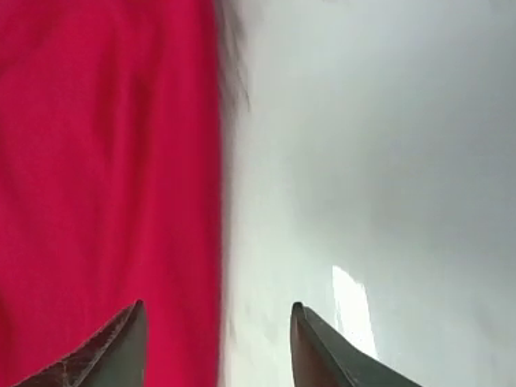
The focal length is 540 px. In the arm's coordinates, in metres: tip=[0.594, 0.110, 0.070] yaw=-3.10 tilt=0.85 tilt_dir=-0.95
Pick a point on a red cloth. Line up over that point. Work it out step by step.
Red cloth: pixel (48, 155)
Going straight down, the gripper lands at: (298, 277)
Error right in the picture ≈ -0.119 m
Error up in the picture ≈ 0.044 m
Picture right, in the arm's axes = (cos(yaw), sin(yaw)) = (cos(-3.10), sin(-3.10)) = (-0.999, -0.042)
Picture up, in the arm's axes = (-sin(yaw), cos(yaw)) = (0.042, -0.999)
Move = error right × picture right + error up × picture up = -0.119 × (-0.999, -0.042) + 0.044 × (0.042, -0.999) = (0.121, -0.039) m
Goal = tip + move = (0.594, 0.110) + (0.121, -0.039) = (0.715, 0.071) m
Distance to move = √(0.121² + (-0.039)²) = 0.127 m
Lined up before the move (within 0.02 m)? 0.127 ≥ 0.02, so no
